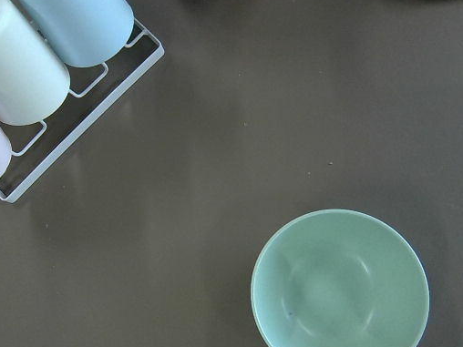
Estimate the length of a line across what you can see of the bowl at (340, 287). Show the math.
True size ~ 13.5 cm
Edge pixels: (251, 297), (428, 297)
Size in pixels = 428 - 251 = 177 px
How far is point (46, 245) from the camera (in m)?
0.426
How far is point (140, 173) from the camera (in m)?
0.424
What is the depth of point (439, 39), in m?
0.402
